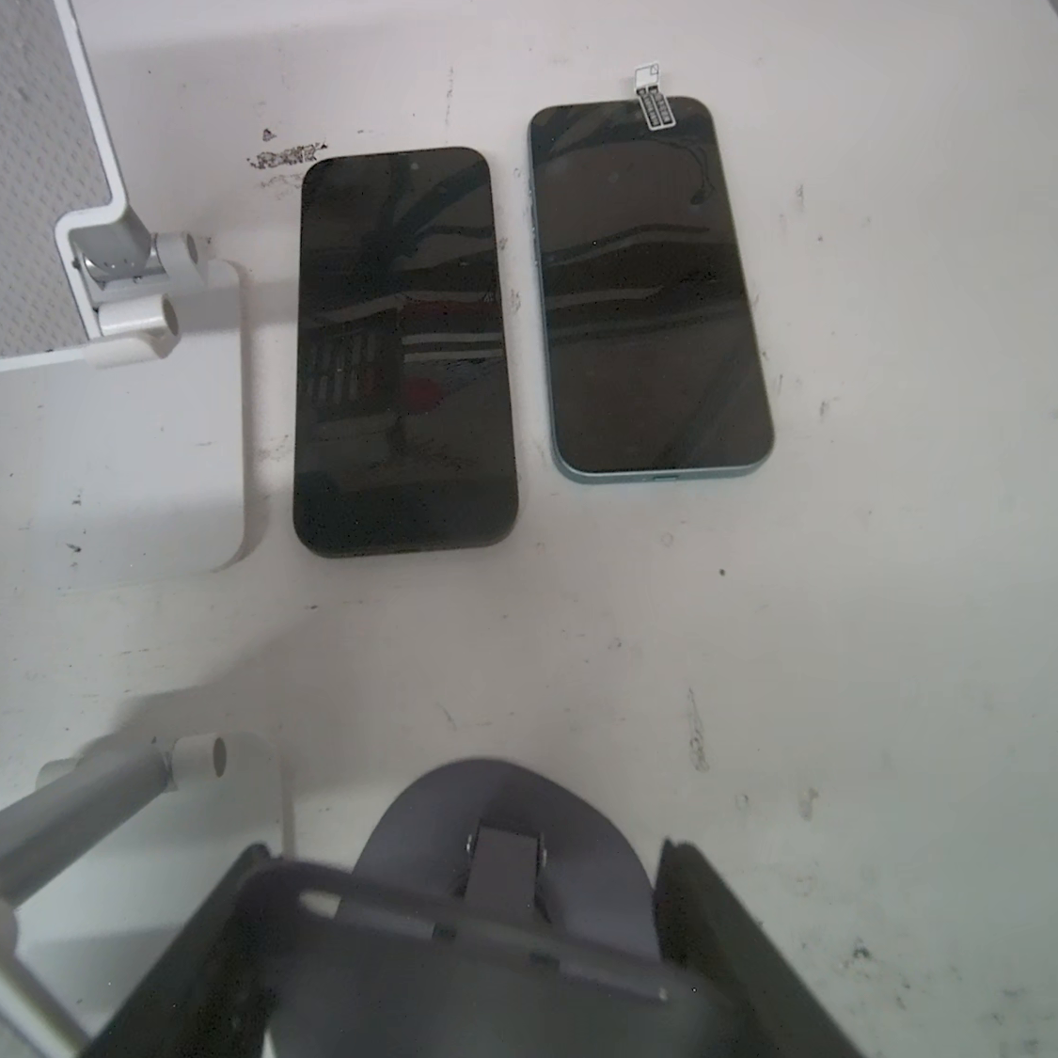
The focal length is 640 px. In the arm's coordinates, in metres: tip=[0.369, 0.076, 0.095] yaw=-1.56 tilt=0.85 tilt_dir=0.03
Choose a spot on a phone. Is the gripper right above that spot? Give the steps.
Phone: at (404, 416)
Spot straight below the gripper: (466, 876)
Offset right in the picture: about -0.022 m
Offset up in the picture: about 0.118 m
Picture right, in the arm's axes = (cos(yaw), sin(yaw)) = (cos(-1.56), sin(-1.56)) = (0.011, -1.000)
Picture up, in the arm's axes = (-sin(yaw), cos(yaw)) = (1.000, 0.011)
Move = offset right * picture right + offset up * picture up = -0.022 * (0.011, -1.000) + 0.118 * (1.000, 0.011) = (0.118, 0.023) m
Goal = tip + move = (0.369, 0.076) + (0.118, 0.023) = (0.487, 0.099) m
Distance to move = sqrt(0.118^2 + 0.023^2) = 0.120 m
Lined up (within 0.02 m)? 0.120 >= 0.02, so no
